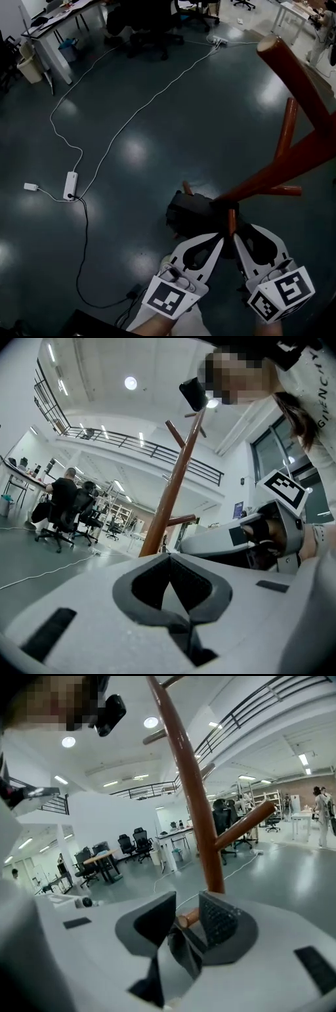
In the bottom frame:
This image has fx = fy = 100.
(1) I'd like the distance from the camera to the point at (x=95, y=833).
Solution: About 3.858 m from the camera.
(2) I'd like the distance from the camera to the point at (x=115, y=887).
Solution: About 2.078 m from the camera.
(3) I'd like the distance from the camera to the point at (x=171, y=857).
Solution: About 2.475 m from the camera.
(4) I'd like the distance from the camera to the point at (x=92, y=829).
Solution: About 3.819 m from the camera.
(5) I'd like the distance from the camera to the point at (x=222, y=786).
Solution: About 3.922 m from the camera.
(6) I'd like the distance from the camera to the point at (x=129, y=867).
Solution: About 3.226 m from the camera.
